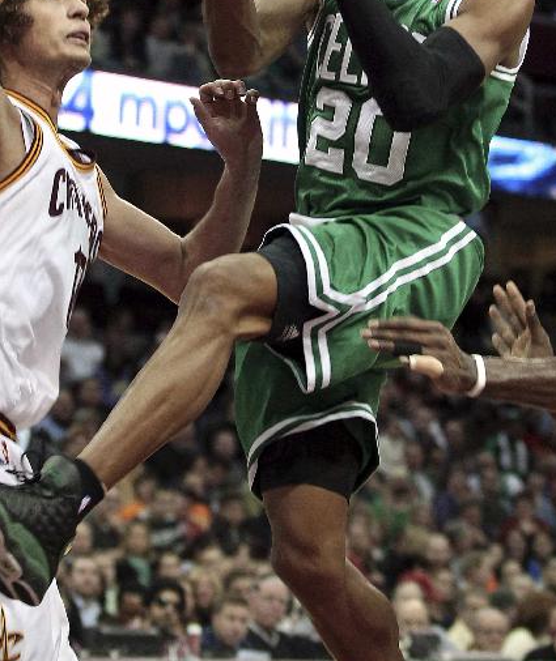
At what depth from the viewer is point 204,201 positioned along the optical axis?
18.6 metres

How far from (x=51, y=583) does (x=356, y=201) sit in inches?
55.4

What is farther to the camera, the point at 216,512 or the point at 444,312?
the point at 216,512

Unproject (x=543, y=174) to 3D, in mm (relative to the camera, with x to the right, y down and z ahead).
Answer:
(2562, -1508, 17894)

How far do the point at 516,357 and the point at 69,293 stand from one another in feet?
3.71

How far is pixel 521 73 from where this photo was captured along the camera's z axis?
21.3 meters

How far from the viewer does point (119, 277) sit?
58.3 ft

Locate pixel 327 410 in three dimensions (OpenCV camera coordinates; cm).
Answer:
(13, 22, 498)

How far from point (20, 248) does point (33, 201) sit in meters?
0.13

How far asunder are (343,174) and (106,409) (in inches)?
365

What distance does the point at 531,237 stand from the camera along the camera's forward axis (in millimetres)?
21351

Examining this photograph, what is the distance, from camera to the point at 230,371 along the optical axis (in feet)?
56.5

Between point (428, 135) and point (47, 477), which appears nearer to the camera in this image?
point (47, 477)

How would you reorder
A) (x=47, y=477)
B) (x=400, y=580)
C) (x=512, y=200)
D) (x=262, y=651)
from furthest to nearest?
(x=512, y=200) → (x=400, y=580) → (x=262, y=651) → (x=47, y=477)

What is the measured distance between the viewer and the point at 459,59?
15.3 feet

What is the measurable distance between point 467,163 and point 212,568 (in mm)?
6596

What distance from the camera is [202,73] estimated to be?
15.3m

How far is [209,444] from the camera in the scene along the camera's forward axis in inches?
590

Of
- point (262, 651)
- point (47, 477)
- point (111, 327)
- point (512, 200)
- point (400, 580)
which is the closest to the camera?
point (47, 477)

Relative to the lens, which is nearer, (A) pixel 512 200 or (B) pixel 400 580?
(B) pixel 400 580

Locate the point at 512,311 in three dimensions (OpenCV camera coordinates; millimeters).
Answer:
(615, -50, 4874)

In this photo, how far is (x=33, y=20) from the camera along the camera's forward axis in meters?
4.73

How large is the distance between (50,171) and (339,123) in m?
0.89
